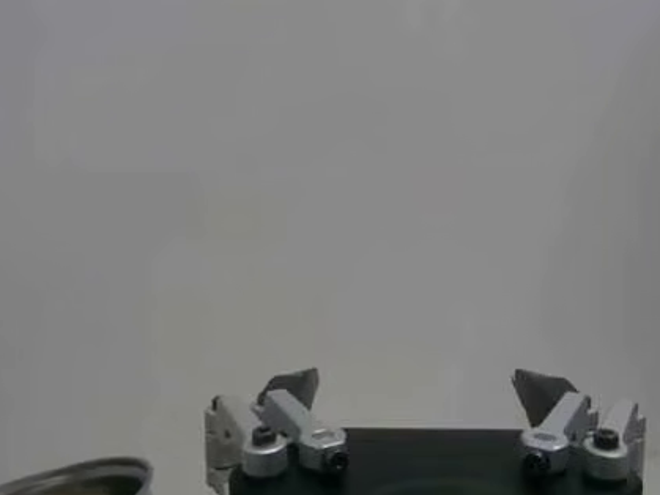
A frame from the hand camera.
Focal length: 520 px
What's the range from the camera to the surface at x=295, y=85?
54.9 cm
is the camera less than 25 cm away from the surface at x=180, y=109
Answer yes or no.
No
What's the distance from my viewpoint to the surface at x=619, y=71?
55.2 cm
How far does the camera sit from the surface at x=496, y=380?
56.9 cm
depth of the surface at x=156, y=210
55.8 cm
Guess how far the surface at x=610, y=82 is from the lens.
55.3 cm
